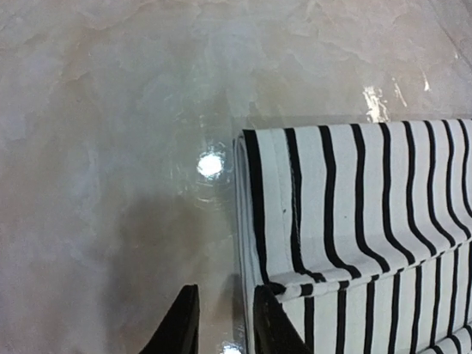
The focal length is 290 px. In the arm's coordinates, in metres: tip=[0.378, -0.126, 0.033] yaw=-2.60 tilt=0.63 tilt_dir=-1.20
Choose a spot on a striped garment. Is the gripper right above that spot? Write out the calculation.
Striped garment: at (369, 228)
Going straight down, the gripper lands at: (217, 276)
Error right in the picture ≈ 0.078 m
Error up in the picture ≈ 0.019 m
Picture right, in the arm's axes = (cos(yaw), sin(yaw)) = (cos(-2.60), sin(-2.60)) = (-0.857, -0.516)
Picture up, in the arm's axes = (-sin(yaw), cos(yaw)) = (0.516, -0.857)
Move = error right * picture right + error up * picture up = 0.078 * (-0.857, -0.516) + 0.019 * (0.516, -0.857) = (-0.057, -0.057) m
New position = tip + move = (0.378, -0.126) + (-0.057, -0.057) = (0.321, -0.183) m
Distance to move = sqrt((-0.057)^2 + (-0.057)^2) = 0.081 m
Lined up (within 0.02 m)? 0.081 >= 0.02, so no
